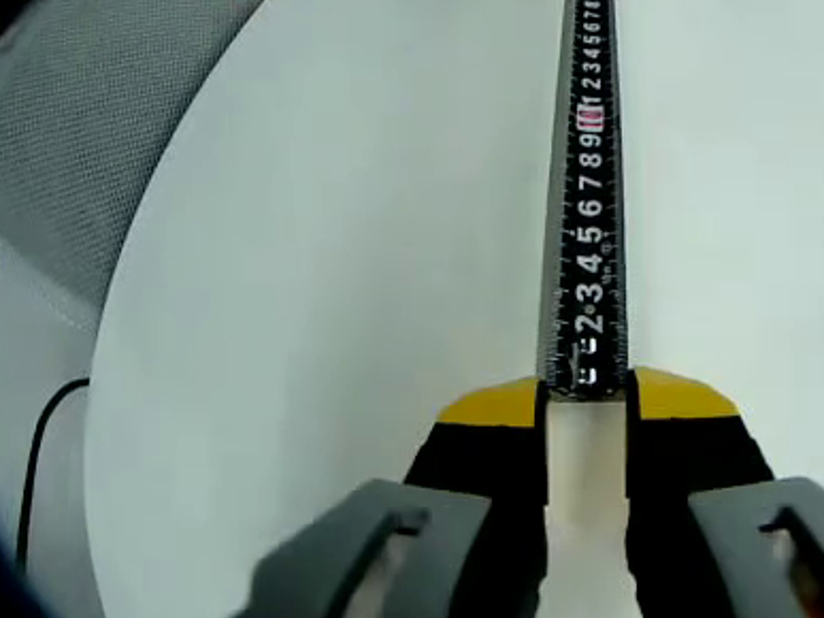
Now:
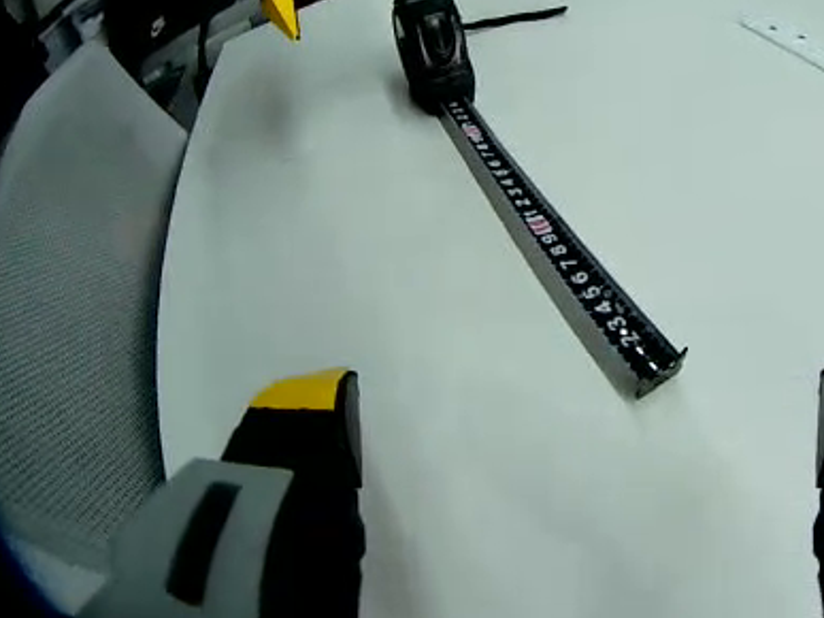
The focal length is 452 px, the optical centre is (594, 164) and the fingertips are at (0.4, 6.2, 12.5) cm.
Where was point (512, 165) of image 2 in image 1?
[609, 34]
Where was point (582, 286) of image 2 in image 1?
[584, 221]
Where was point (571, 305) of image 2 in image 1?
[554, 237]
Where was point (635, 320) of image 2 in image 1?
[612, 303]
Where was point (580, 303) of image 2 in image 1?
[562, 242]
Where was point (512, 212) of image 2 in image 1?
[567, 88]
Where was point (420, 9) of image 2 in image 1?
out of view
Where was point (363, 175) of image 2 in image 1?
out of view
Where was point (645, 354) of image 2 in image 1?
[593, 355]
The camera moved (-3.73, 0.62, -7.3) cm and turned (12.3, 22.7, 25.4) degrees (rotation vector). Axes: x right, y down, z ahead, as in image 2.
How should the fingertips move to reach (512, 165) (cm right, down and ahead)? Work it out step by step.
In image 1: (609, 34)
Lens distortion: small
Corrected for the turn = (609, 34) rotated by (-12.3, -22.7, -25.4) degrees = (390, 173)
Disparity in x = 390 - 512 = -122 px
Pixels from centre = 390 - 594 = -204 px
Depth = (focal length × move right - pixels from centre × move ahead) / disparity = (452 × (-3.73) - (-204) × (-7.3)) / (-122) = (-1685.96 - 1489.2) / (-122) = -3175.16 / (-122) = 26.0 cm
Right of the camera = (x - centre x) × depth / focal length = (512 - 594) × 26.0 / 452 = -4.7 cm
Down from the camera = (y - centre y) × depth / focal length = (165 - 164) × 26.0 / 452 = 0.1 cm
From the fingertips = (right, down, depth) - fingertips = (-4.7, 0.1, 26.0) - (0.4, 6.2, 12.5) = (-5.1, -6.1, 13.5) cm
Would closing now pinch that exact spot? no
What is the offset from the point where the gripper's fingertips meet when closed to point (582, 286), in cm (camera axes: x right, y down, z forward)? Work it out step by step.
In image 1: (584, 221)
Lens distortion: small
Corrected for the turn = (584, 221) rotated by (-12.3, -22.7, -25.4) degrees = (447, 373)
Disparity in x = 447 - 582 = -135 px
Pixels from centre = 447 - 594 = -147 px
Depth = (focal length × move right - pixels from centre × move ahead) / disparity = (452 × (-3.73) - (-147) × (-7.3)) / (-135) = (-1685.96 - 1073.1) / (-135) = -2759.06 / (-135) = 20.4 cm
Right of the camera = (x - centre x) × depth / focal length = (582 - 594) × 20.4 / 452 = -0.5 cm
Down from the camera = (y - centre y) × depth / focal length = (286 - 164) × 20.4 / 452 = 5.5 cm
From the fingertips = (right, down, depth) - fingertips = (-0.5, 5.5, 20.4) - (0.4, 6.2, 12.5) = (-0.9, -0.7, 7.9) cm
Would closing now pinch that exact spot? no
